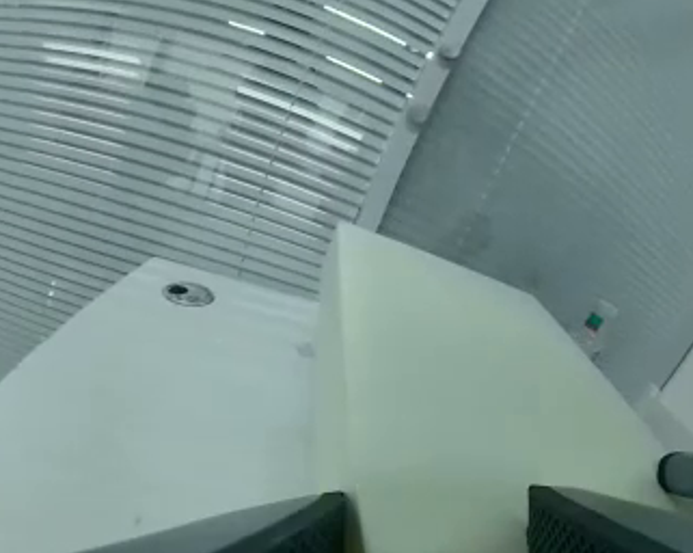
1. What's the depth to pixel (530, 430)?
4.0 inches.
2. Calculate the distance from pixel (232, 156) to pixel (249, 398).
14.0 inches.
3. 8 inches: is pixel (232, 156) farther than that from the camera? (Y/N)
Y.
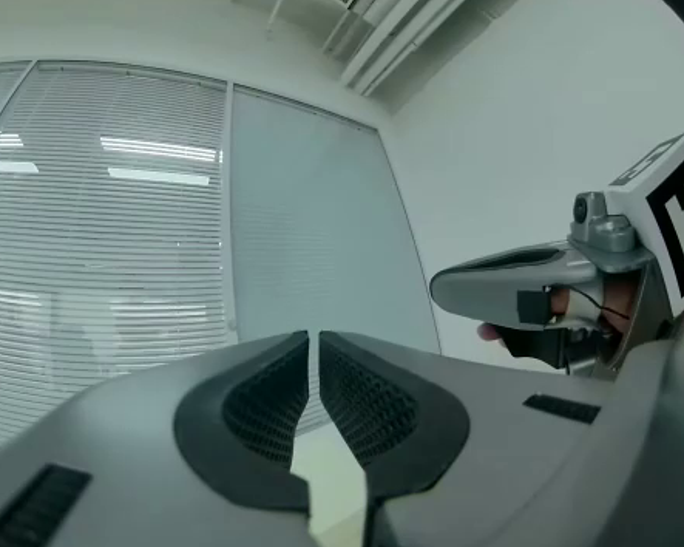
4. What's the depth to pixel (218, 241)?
30.2 inches.
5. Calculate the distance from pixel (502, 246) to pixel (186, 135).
65.2 inches.
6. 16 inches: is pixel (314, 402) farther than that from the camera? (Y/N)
Y.
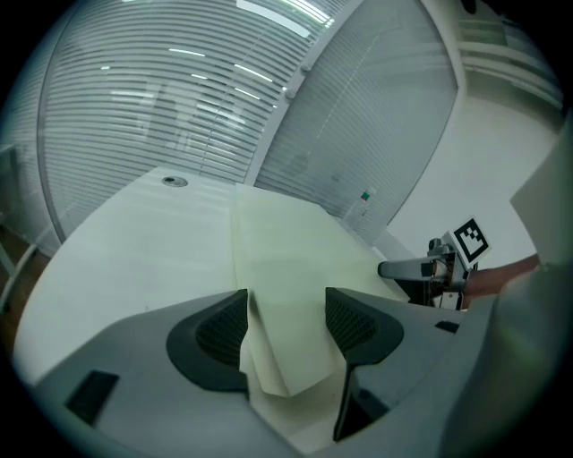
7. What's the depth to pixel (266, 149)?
15.4 inches.
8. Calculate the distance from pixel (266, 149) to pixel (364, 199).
16.6 inches.
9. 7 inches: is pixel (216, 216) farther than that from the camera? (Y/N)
Y.
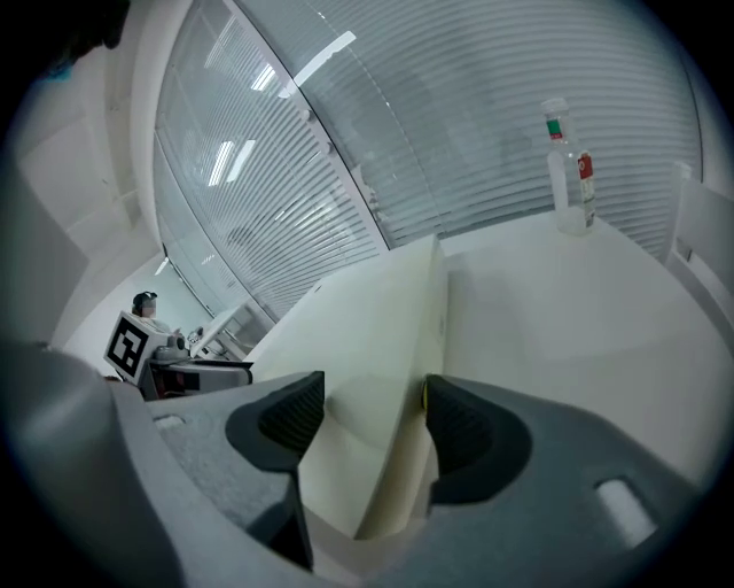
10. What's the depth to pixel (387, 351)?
4.2 inches.
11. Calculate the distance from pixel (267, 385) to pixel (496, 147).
19.4 inches.
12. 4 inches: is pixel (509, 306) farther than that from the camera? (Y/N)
Y.
